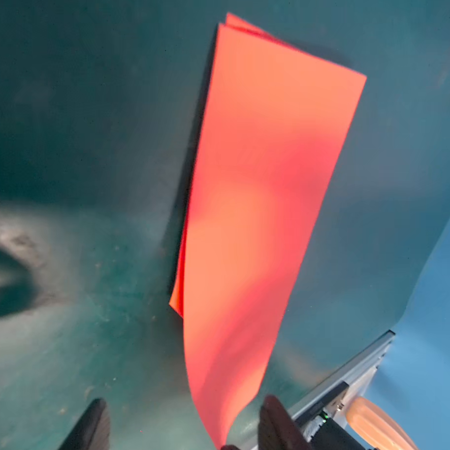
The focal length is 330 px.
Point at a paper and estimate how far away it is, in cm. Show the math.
Location: (283, 99)
Endpoints: (186, 361), (294, 48)
Size in the image = √((294 − 186)² + (361 − 48)²) = 331 px
Physical size ≈ 14.9 cm
Depth = focal length × physical size / size in the image = 330 × 14.9 / 331 = 14.9 cm
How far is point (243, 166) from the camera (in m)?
0.144
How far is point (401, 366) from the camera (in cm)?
61.1
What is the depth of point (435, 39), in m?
0.219
